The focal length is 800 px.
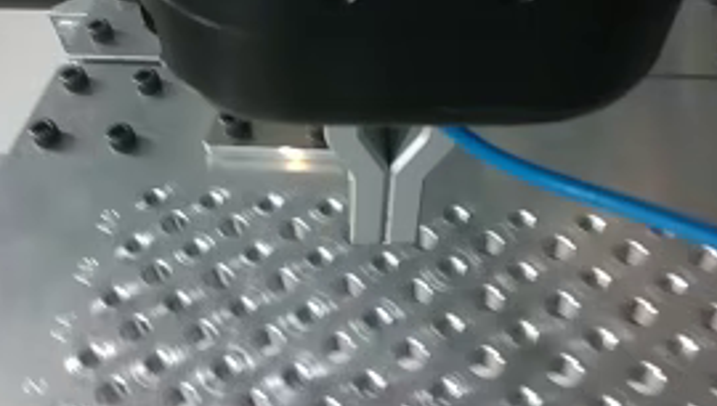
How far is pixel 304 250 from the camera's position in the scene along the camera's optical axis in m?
0.248

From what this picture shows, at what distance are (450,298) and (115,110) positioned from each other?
0.484ft

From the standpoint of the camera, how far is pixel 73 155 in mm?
284

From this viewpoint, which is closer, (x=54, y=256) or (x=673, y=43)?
(x=54, y=256)

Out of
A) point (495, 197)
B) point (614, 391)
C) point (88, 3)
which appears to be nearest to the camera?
point (614, 391)

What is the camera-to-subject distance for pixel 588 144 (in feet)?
0.879

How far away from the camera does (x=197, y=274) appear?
245 millimetres

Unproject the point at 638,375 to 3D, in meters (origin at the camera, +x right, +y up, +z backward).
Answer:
(0.072, -0.045, -0.213)

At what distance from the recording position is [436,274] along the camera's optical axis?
0.239 m

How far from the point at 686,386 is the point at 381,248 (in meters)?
0.090

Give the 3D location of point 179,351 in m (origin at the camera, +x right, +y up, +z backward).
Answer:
(-0.051, -0.042, -0.227)

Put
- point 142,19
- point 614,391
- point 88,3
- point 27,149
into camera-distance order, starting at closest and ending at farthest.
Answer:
point 614,391, point 27,149, point 142,19, point 88,3

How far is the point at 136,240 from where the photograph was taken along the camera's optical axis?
0.255 m

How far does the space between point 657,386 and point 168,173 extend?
165 mm

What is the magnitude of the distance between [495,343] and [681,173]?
0.283ft

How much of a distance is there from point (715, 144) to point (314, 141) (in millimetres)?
129

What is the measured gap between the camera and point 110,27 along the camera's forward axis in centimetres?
32.9

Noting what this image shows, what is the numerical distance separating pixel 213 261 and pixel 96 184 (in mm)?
57

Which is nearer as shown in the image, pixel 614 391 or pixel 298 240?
pixel 614 391

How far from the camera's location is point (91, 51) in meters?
0.322

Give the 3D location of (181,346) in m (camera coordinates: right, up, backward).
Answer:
(-0.050, -0.041, -0.229)

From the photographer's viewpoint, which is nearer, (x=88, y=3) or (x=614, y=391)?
(x=614, y=391)

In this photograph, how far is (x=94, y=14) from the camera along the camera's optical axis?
33.8cm
